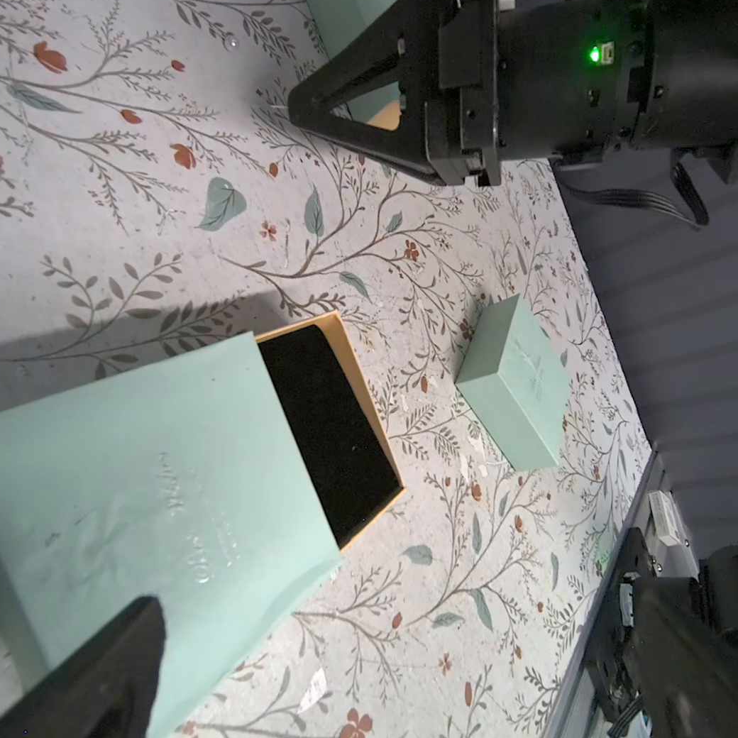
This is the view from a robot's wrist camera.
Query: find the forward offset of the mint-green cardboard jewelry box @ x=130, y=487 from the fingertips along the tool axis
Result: About 0.04 metres along the axis.
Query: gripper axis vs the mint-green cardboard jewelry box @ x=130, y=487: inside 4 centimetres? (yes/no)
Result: no
